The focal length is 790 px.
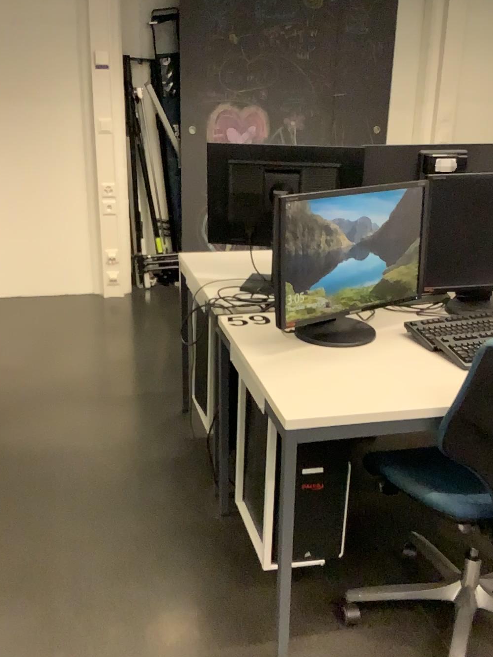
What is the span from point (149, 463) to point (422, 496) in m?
1.35

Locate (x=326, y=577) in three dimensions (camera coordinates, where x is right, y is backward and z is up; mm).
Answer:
(245, -2385, -765)

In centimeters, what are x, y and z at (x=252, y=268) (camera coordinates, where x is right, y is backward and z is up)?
(2, -306, 23)

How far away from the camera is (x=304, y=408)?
6.18 feet

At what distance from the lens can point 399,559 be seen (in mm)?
2513

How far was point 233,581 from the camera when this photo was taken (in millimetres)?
2380

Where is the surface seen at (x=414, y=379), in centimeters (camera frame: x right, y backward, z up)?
(44, -205, -13)

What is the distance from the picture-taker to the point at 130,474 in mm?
2990

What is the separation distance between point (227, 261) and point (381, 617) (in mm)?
1468

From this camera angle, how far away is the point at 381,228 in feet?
7.58

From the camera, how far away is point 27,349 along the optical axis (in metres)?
4.25

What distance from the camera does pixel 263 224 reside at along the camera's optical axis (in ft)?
9.36

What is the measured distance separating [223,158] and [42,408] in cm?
147

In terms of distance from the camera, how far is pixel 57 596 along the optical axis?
229cm

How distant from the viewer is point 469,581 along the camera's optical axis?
2.05 meters

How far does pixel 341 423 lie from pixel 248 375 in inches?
13.3

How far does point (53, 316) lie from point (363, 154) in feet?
8.80
